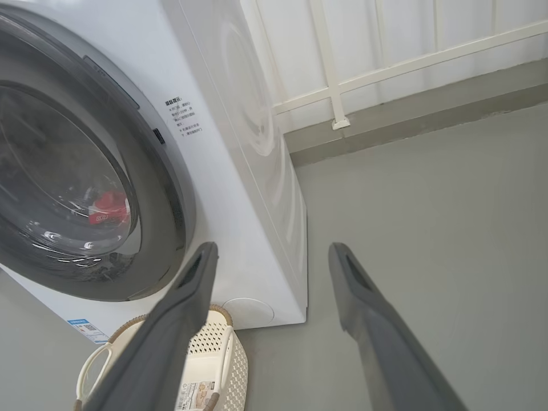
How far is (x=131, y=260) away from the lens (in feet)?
1.486

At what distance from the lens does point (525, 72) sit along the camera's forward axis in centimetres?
106.2

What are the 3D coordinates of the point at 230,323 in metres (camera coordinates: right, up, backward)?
(-0.076, -0.209, -0.475)

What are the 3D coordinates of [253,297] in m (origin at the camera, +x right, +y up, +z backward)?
(-0.040, -0.178, -0.523)

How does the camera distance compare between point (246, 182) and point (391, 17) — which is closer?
point (246, 182)

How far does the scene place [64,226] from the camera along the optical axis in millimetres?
519

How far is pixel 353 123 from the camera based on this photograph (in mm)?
1226

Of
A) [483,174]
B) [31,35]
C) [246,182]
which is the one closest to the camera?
[31,35]

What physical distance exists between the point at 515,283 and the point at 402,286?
19.4cm

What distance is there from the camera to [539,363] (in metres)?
0.395

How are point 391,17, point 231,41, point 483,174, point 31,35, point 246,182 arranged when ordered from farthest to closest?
point 391,17 > point 483,174 > point 231,41 > point 246,182 > point 31,35

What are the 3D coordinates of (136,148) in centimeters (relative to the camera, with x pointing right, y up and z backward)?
(-15.4, 6.3, -31.3)

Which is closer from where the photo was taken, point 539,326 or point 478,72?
point 539,326

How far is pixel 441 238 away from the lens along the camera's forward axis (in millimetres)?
654

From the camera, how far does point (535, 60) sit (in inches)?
44.01

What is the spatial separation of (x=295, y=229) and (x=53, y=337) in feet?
2.813

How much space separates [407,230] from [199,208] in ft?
1.773

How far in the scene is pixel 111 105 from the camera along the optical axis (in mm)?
291

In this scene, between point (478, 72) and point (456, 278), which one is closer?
point (456, 278)

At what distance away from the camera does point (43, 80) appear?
300mm

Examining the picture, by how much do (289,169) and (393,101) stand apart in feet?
2.568

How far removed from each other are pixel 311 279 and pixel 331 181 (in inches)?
17.93

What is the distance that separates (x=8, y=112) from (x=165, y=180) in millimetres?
250
